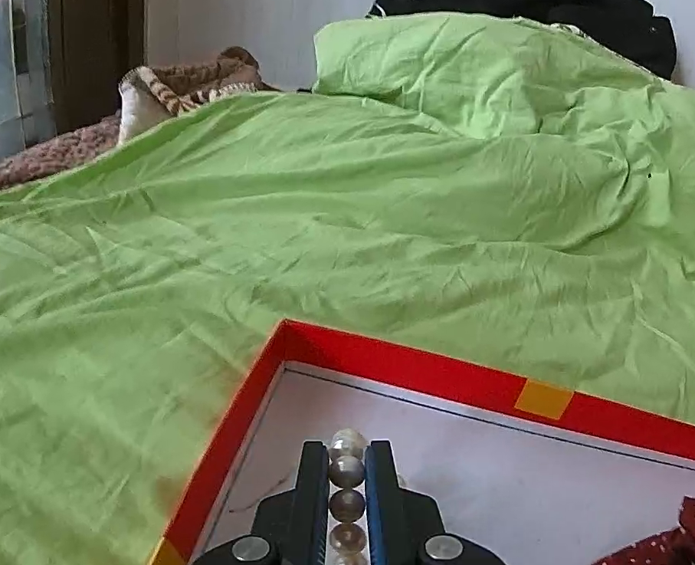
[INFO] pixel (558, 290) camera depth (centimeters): 32.4
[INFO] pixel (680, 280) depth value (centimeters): 37.7
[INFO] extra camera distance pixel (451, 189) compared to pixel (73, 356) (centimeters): 16.6
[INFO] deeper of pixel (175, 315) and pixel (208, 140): pixel (208, 140)
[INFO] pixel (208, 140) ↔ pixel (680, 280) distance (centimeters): 46.3
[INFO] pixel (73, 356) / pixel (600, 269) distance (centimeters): 38.8
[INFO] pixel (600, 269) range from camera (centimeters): 36.4
